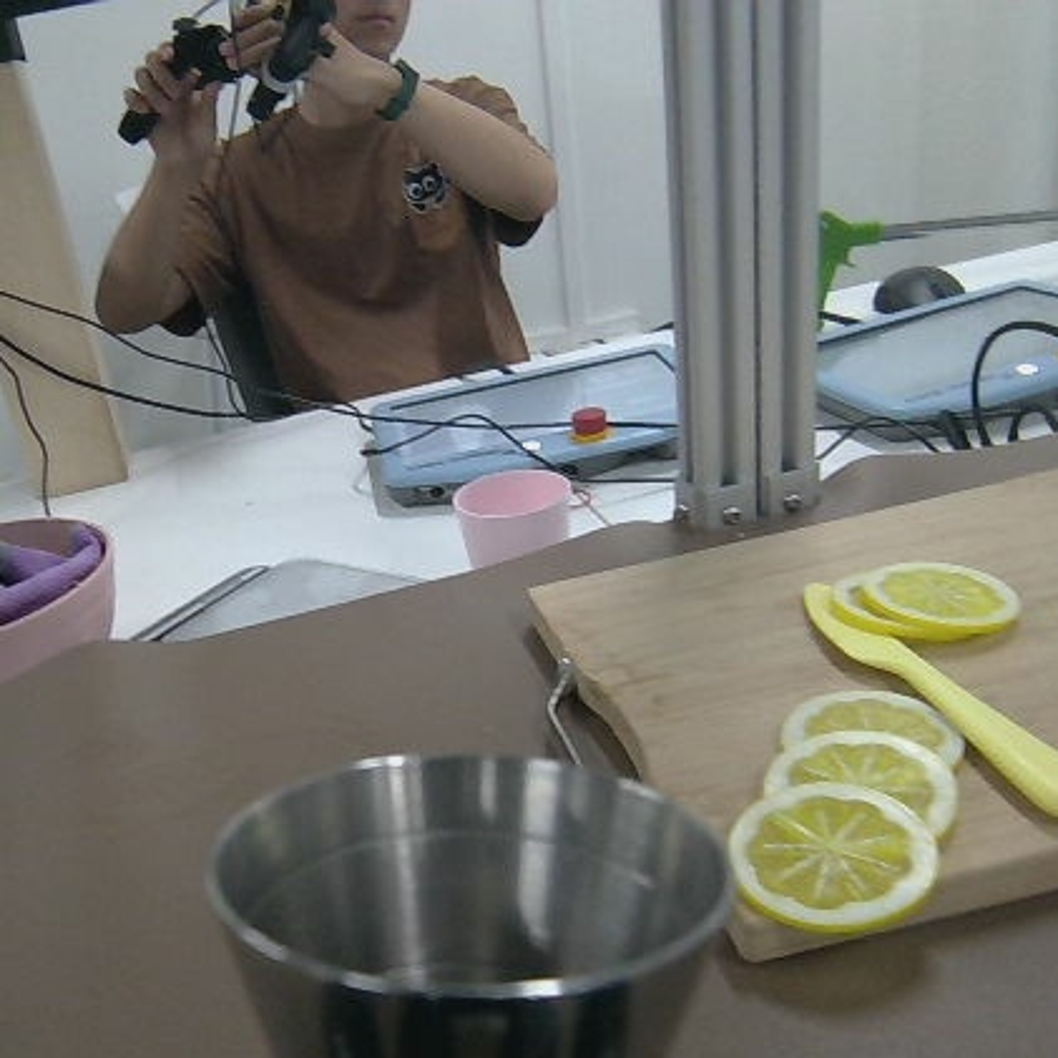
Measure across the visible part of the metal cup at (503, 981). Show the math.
Real size ≈ 5.5 cm
Endpoints: (245, 981), (692, 981)
Apparent size = 692 - 245 = 447 px
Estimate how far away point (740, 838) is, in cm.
36.3
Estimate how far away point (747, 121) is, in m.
0.509
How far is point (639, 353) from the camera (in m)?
1.119
